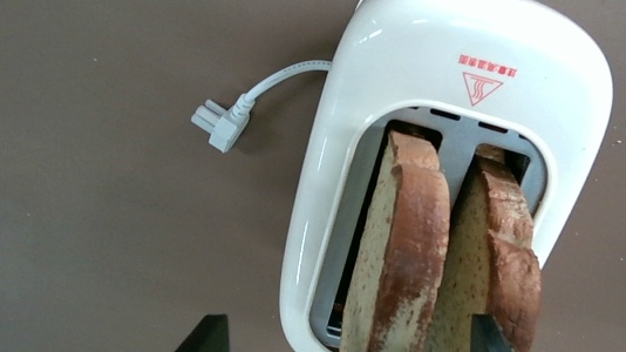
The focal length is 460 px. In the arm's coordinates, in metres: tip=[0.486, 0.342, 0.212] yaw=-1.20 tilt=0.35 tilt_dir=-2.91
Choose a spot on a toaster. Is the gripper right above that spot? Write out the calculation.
Toaster: at (468, 42)
Spot straight below the gripper: (350, 326)
Error right in the image ≈ 0.046 m
Error up in the image ≈ 0.090 m
Image right, in the arm's axes = (cos(yaw), sin(yaw)) = (cos(-1.20), sin(-1.20)) = (0.362, -0.932)
Image up, in the arm's axes = (-sin(yaw), cos(yaw)) = (0.932, 0.362)
Move = error right · image right + error up · image up = 0.046 · (0.362, -0.932) + 0.090 · (0.932, 0.362) = (0.101, -0.010) m
Goal = tip + move = (0.486, 0.342) + (0.101, -0.010) = (0.587, 0.332) m
Length of the move = √(0.101² + (-0.010)²) = 0.101 m
Lined up (within 0.02 m)? 0.101 ≥ 0.02, so no
